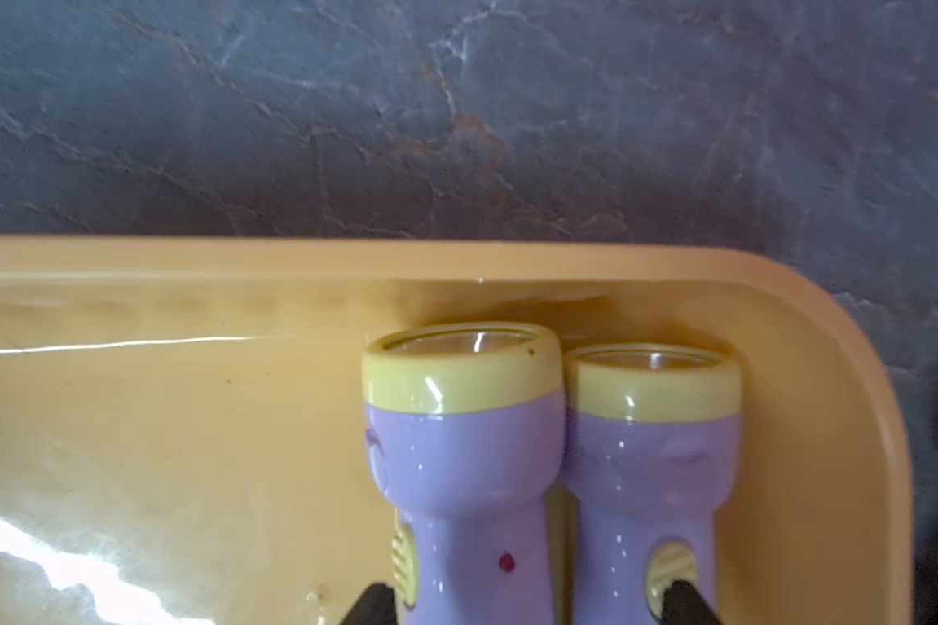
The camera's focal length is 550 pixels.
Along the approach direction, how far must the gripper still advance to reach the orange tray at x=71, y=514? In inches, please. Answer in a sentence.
Measured along the approach axis, the fingertips are short of the orange tray at x=71, y=514 by 1.2 inches.
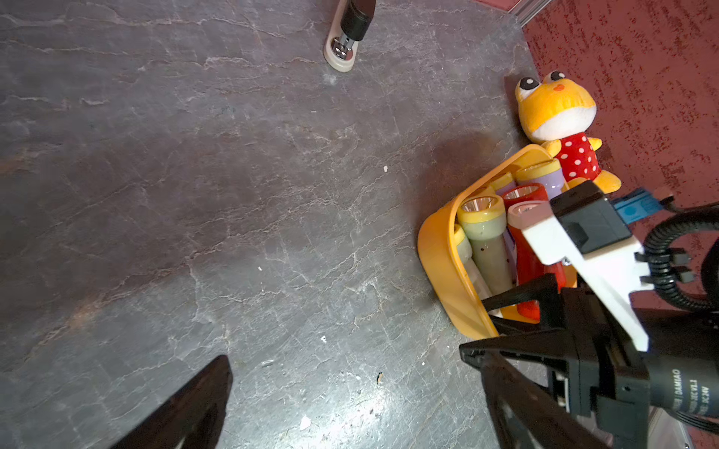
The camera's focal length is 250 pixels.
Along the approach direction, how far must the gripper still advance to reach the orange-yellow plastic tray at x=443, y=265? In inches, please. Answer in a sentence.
Measured along the approach axis, the fingertips are short of the orange-yellow plastic tray at x=443, y=265 by 5.6 inches.
